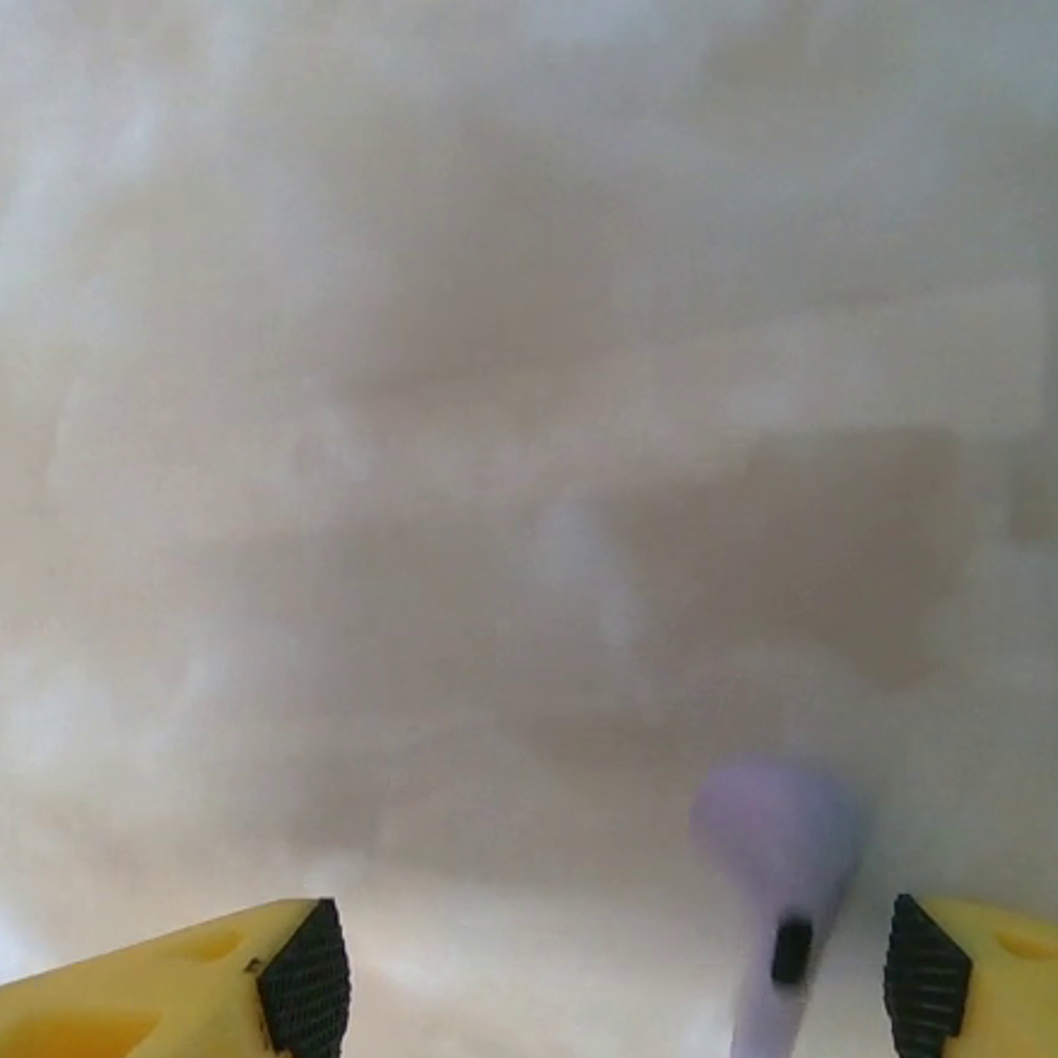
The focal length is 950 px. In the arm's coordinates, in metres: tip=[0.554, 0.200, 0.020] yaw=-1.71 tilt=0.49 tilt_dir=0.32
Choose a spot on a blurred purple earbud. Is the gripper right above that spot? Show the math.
Blurred purple earbud: pixel (779, 880)
Where the gripper would land: (632, 922)
Offset right in the image: about 0.015 m
Offset up in the image: about 0.005 m
Image right, in the arm's axes = (cos(yaw), sin(yaw)) = (cos(-1.71), sin(-1.71)) = (-0.139, -0.990)
Image up, in the arm's axes = (-sin(yaw), cos(yaw)) = (0.990, -0.139)
Move = offset right * image right + offset up * image up = 0.015 * (-0.139, -0.990) + 0.005 * (0.990, -0.139) = (0.003, -0.016) m
Target = tip + move = (0.554, 0.200) + (0.003, -0.016) = (0.557, 0.184) m
Length of the move = sqrt(0.003^2 + (-0.016)^2) = 0.016 m
Lined up (within 0.02 m)? 0.016 < 0.02, so yes
